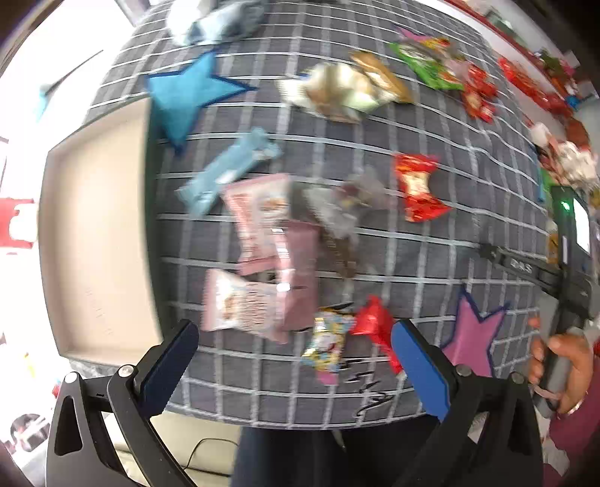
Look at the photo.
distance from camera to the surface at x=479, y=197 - 19.9 centimeters
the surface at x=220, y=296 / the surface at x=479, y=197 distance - 29.6 centimeters
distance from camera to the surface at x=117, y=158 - 18.2 centimeters
